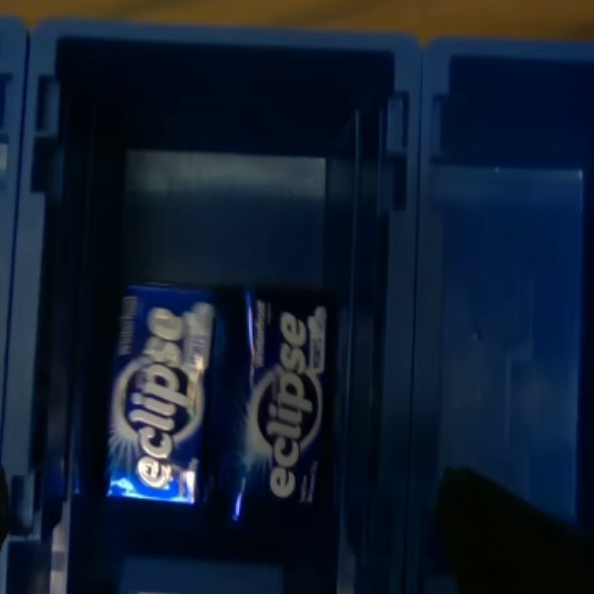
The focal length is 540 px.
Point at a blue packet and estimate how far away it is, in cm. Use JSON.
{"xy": [162, 355], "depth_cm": 18.8}
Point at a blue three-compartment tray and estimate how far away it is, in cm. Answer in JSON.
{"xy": [497, 187], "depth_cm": 21.5}
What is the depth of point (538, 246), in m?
0.21
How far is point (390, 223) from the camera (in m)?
0.14
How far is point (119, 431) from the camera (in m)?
0.19
